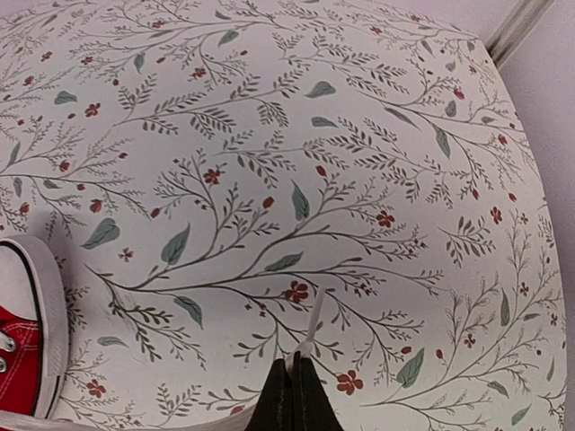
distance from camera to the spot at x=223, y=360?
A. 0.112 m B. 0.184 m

B.

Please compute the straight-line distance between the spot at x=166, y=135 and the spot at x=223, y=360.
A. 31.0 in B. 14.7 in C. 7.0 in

C.

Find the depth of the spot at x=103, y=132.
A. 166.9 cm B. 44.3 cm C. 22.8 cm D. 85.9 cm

C.

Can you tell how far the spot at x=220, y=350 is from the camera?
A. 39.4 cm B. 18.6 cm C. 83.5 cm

B.

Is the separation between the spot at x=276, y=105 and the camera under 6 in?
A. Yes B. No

B.

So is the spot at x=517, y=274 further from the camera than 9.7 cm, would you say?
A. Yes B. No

A.

